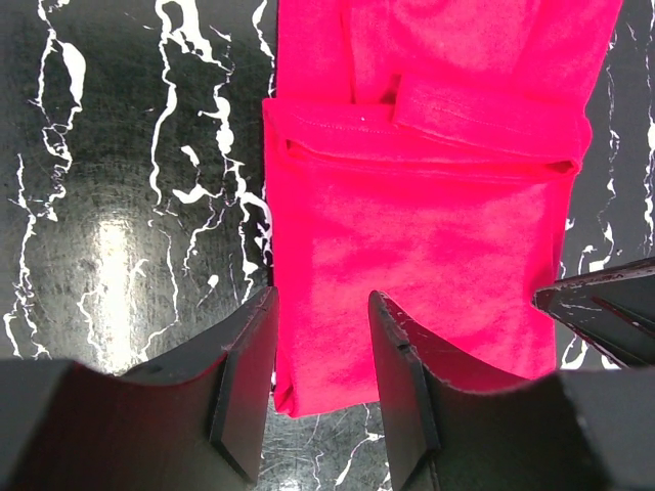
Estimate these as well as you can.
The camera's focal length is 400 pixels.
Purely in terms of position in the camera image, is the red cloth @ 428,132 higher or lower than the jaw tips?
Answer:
higher
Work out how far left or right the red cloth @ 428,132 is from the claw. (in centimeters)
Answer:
right by 5.2 centimeters
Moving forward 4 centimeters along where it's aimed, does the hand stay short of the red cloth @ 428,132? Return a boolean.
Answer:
true
